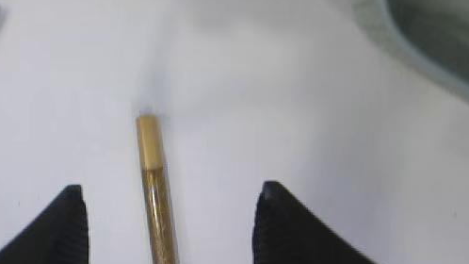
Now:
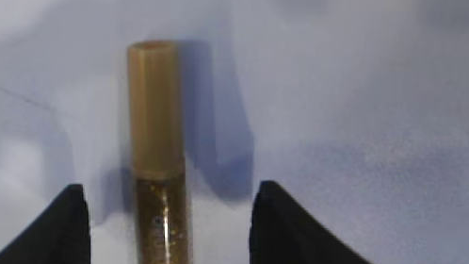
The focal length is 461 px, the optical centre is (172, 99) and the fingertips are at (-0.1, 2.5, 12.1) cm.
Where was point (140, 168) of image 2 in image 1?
[144, 165]
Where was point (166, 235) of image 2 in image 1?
[153, 195]
